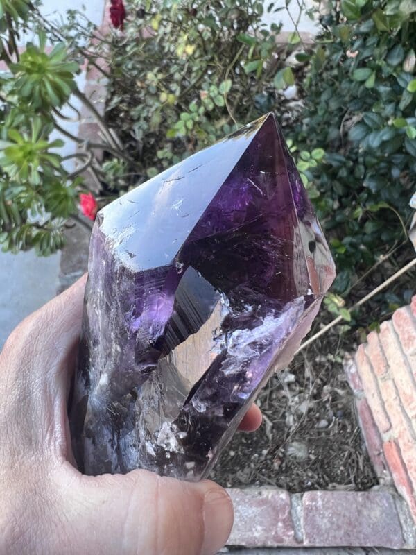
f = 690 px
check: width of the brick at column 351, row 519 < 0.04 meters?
No.

